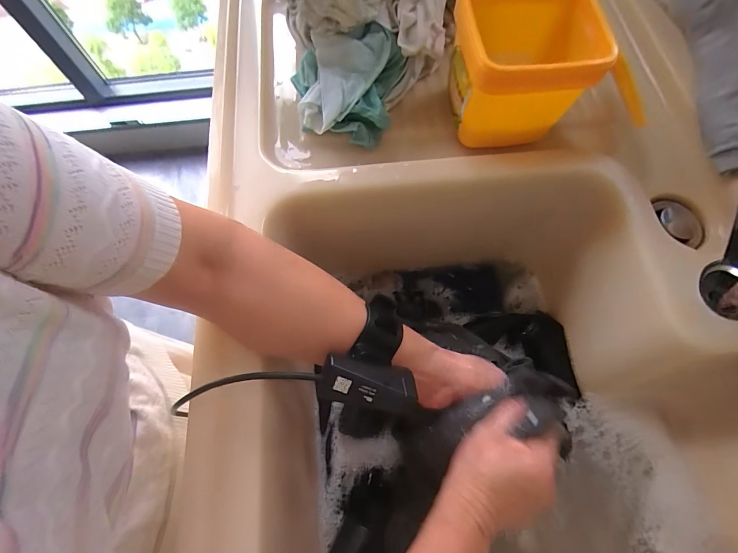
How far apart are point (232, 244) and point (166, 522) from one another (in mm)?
254

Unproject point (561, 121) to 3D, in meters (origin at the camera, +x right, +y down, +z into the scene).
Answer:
(0.216, -0.174, 0.413)

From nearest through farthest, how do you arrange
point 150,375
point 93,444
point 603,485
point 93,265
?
point 93,265 → point 93,444 → point 150,375 → point 603,485

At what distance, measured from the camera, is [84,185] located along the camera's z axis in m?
0.177

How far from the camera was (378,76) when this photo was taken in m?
0.383

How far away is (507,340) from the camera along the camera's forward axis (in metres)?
0.450

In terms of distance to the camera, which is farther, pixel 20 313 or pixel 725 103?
pixel 725 103

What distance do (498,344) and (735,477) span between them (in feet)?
0.827

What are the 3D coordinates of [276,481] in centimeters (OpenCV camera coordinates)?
(-9.5, 21.2, 37.3)

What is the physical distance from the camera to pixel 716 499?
14.59 inches

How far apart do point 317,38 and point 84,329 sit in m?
0.346

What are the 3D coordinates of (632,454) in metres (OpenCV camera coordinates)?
(0.298, 0.202, 0.412)

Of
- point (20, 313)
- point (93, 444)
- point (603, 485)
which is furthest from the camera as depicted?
point (603, 485)

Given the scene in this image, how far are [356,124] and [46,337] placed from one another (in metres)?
0.317

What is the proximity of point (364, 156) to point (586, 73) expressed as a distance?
0.213 metres

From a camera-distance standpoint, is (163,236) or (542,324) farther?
(542,324)

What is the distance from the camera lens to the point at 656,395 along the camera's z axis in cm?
39.5

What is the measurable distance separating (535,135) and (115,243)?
388 mm

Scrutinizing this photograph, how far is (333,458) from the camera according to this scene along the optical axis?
1.331 feet

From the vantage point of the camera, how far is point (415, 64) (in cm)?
40.3

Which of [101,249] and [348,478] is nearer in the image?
[101,249]

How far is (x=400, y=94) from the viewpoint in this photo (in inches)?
16.23

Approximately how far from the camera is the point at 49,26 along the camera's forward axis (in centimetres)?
112.0
